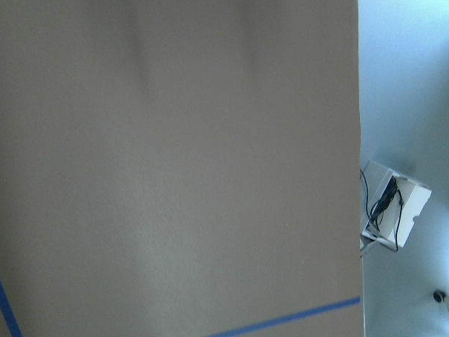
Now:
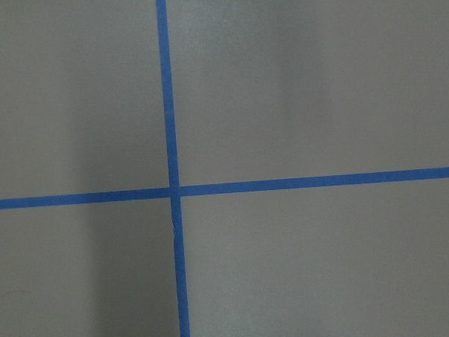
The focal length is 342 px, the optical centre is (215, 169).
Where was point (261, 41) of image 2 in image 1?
out of view
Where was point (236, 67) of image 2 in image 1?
out of view
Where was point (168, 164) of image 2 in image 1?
out of view
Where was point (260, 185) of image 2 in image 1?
out of view
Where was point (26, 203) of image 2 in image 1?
out of view
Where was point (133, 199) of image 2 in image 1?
out of view
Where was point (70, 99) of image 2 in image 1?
out of view
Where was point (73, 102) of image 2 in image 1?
out of view
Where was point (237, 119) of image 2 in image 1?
out of view
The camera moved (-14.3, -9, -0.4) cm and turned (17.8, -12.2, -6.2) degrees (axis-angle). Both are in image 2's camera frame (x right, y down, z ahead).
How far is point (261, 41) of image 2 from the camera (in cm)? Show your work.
In image 1: out of view, so can't triangulate
Depth: about 33.6 cm
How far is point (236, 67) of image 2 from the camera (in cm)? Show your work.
In image 1: out of view, so can't triangulate
Depth: about 33.7 cm
